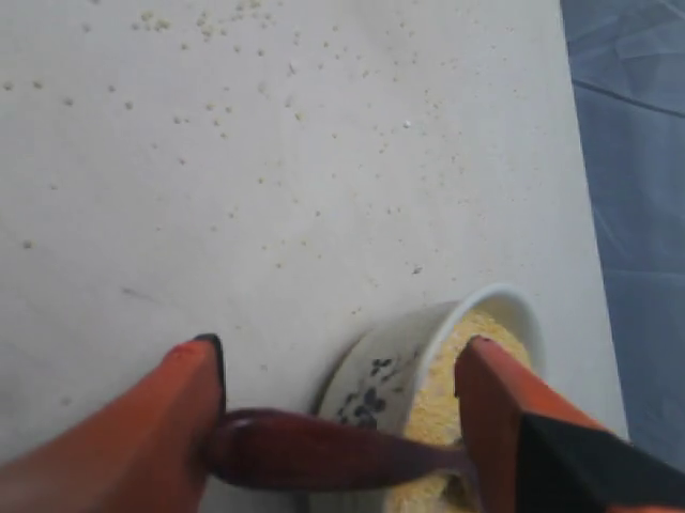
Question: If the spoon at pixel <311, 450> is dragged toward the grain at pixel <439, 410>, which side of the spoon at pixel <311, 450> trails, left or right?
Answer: left

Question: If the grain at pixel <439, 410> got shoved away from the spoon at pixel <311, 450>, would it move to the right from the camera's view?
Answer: yes

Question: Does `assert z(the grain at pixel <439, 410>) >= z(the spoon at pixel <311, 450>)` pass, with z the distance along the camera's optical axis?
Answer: yes

